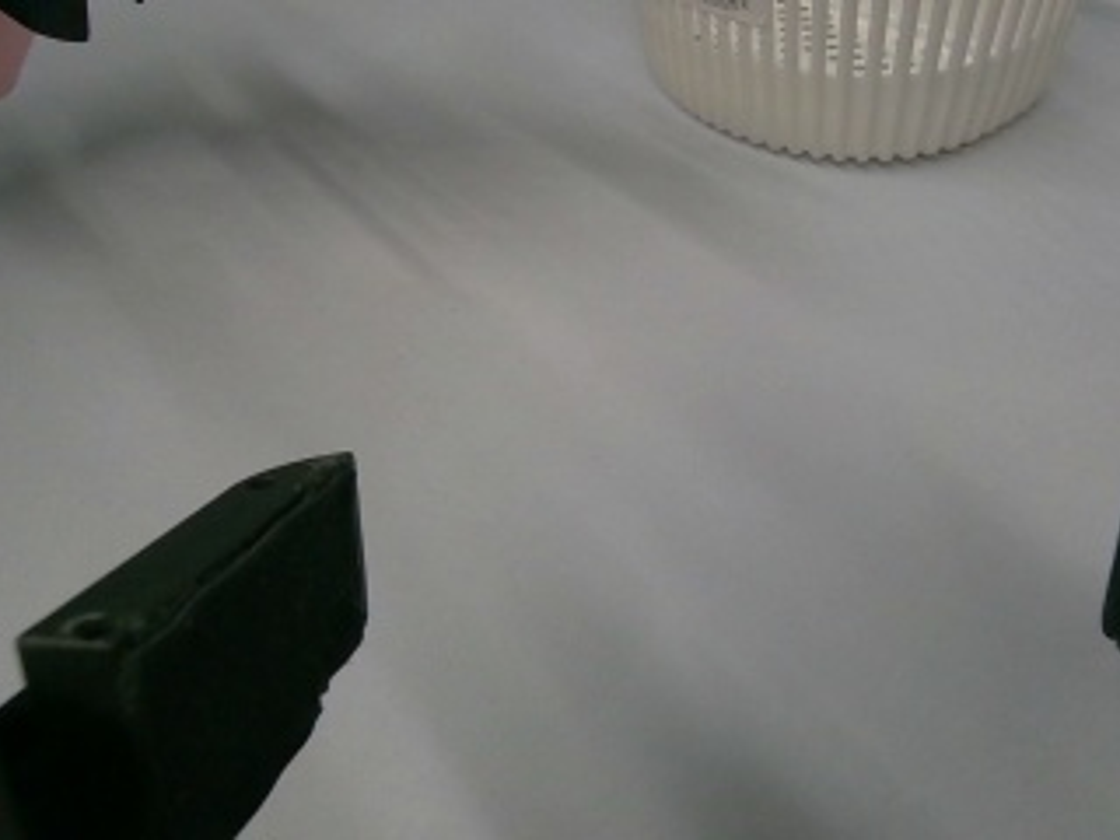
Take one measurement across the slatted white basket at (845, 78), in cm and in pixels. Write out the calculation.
Physical size ≈ 12.7 cm
Edge pixels: (659, 80), (1048, 80)
Size in pixels = 1048 - 659 = 389 px
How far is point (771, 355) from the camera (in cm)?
20.3
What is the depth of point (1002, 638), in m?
0.151
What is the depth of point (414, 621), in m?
0.169
